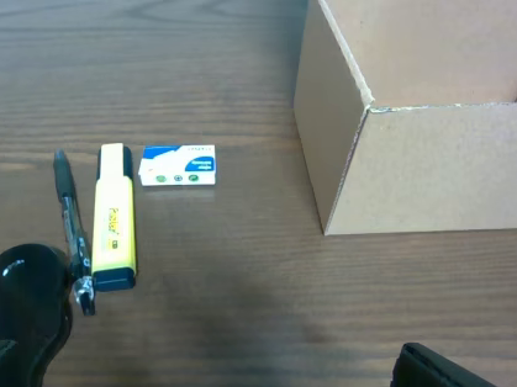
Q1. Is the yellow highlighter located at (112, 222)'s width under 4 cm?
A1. yep

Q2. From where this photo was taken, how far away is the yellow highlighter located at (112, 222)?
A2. Relative to the camera, the yellow highlighter located at (112, 222) sits at a depth of 24.9 cm.

